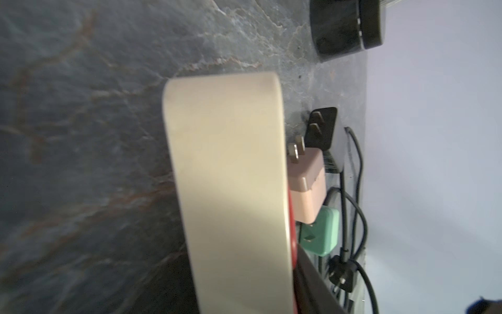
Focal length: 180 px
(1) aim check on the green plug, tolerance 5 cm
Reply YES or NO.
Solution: NO
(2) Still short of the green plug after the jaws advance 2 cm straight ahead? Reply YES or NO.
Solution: YES
